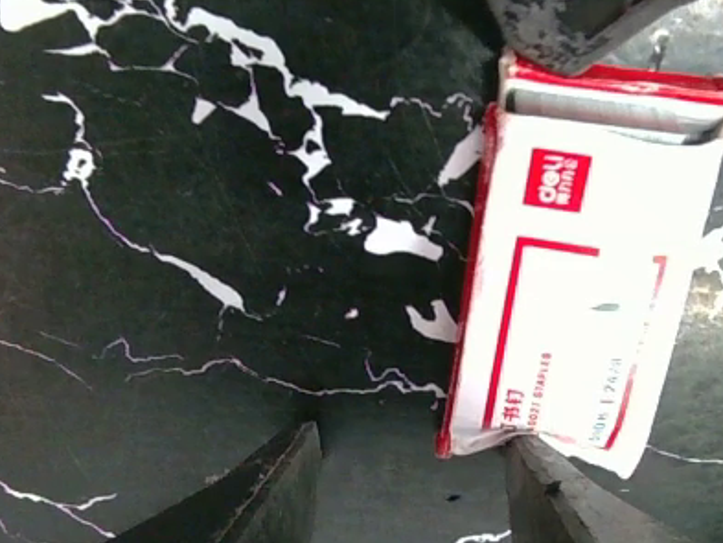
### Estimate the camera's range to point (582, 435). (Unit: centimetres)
about 13.2cm

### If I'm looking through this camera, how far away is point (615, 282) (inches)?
about 4.8in

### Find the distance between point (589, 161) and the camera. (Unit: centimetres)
about 11.8cm

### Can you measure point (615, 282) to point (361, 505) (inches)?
about 2.9in

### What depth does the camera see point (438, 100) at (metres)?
about 0.129m

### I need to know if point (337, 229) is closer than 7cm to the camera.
nope

